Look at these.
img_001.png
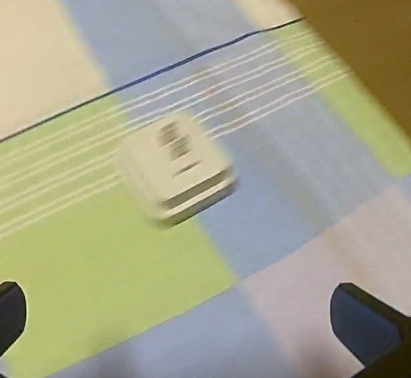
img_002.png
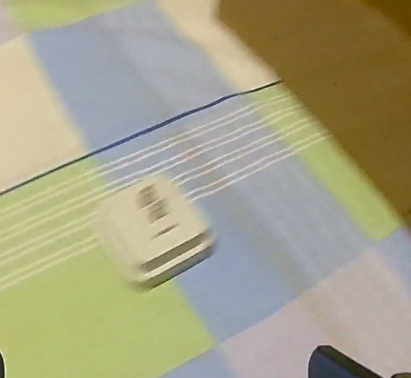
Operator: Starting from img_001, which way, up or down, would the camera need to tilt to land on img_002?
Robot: up
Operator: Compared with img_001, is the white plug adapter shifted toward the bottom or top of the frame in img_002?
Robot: bottom
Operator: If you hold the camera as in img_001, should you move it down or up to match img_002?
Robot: up
